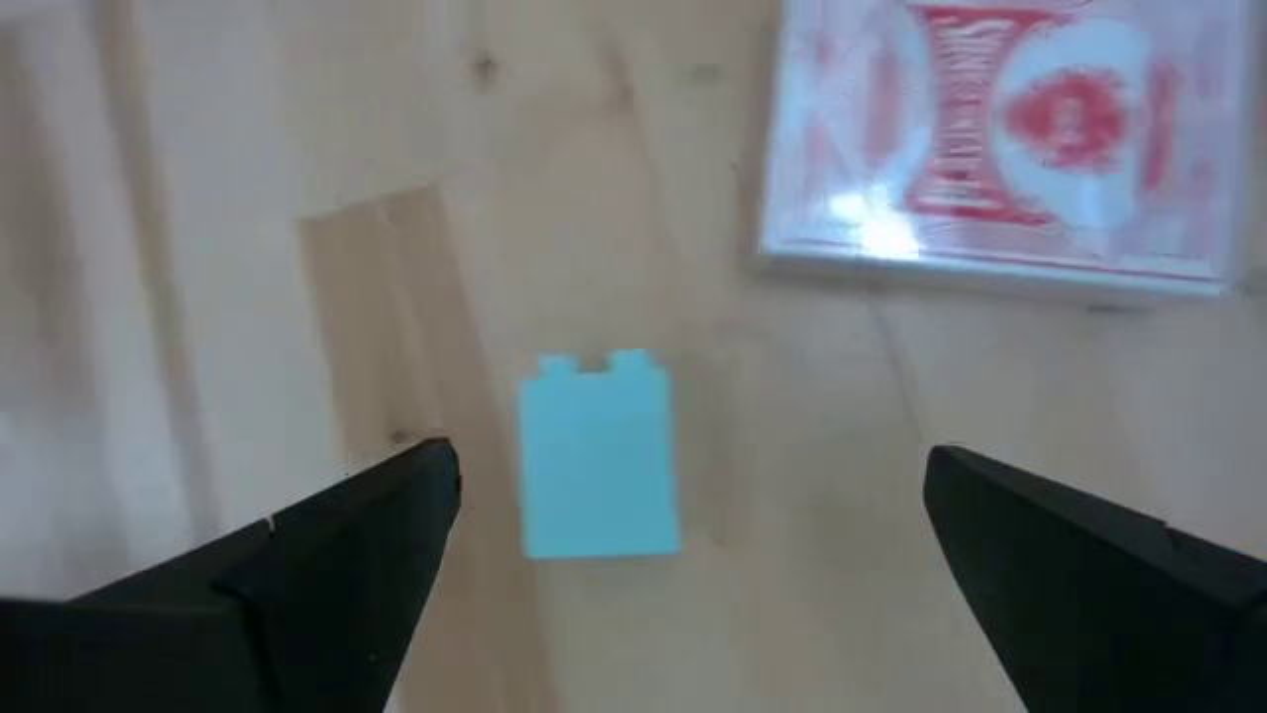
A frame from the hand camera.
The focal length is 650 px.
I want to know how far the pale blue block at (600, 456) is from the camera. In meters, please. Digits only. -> 0.138
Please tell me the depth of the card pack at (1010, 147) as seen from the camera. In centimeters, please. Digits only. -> 12.9
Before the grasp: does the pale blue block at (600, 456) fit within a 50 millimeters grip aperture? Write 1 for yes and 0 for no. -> 1
